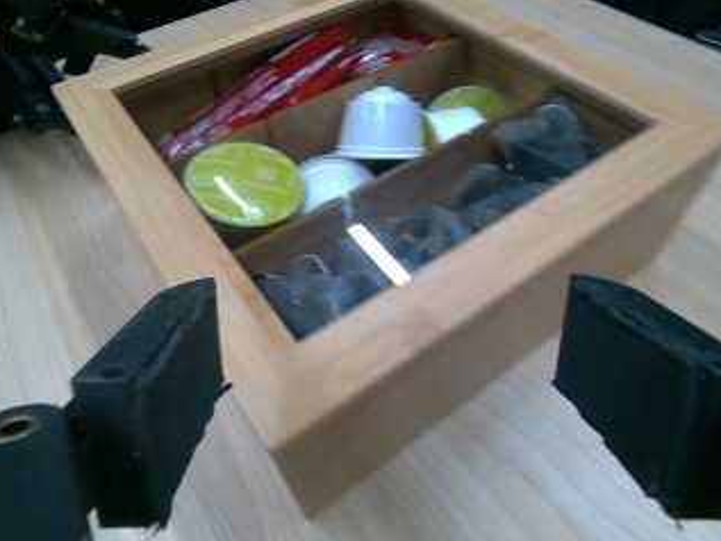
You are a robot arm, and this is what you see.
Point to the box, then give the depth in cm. (506, 257), 17 centimeters
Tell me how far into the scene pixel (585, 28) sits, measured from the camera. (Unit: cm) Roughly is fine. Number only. 43
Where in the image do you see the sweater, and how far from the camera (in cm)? not in frame
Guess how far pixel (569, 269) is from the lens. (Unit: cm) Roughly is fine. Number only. 19
